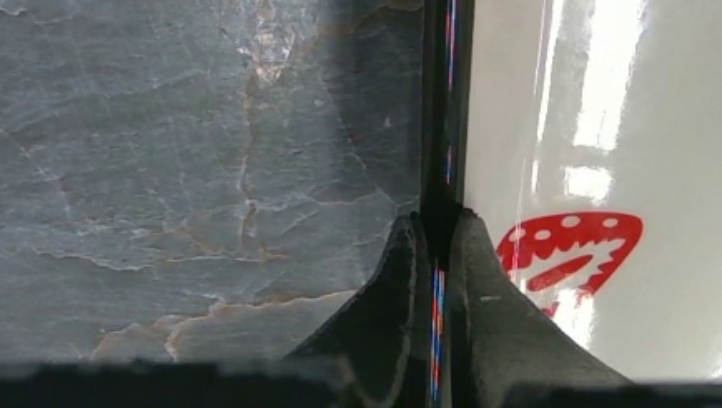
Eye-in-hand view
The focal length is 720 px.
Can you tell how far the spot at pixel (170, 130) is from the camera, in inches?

Looks like 6.0 in.

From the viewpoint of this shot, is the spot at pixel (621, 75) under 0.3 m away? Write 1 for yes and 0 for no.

1

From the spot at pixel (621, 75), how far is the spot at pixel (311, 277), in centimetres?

Just about 8.4 cm.

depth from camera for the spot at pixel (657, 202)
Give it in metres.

0.155 m or so.

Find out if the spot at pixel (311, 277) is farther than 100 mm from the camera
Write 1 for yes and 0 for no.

1

